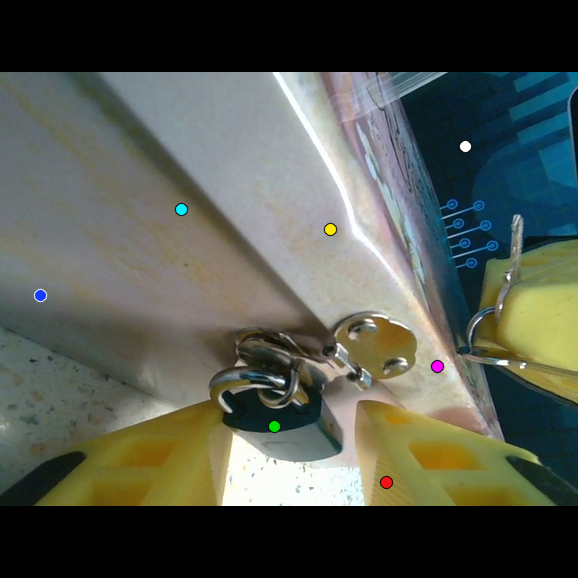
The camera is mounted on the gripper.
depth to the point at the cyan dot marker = 53 millimeters
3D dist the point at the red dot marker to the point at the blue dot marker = 78 millimeters
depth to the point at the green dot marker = 80 millimeters
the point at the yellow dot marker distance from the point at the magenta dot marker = 49 millimeters
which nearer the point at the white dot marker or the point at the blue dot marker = the point at the blue dot marker
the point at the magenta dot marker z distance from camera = 84 millimeters
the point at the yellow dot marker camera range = 55 millimeters
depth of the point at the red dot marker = 68 millimeters
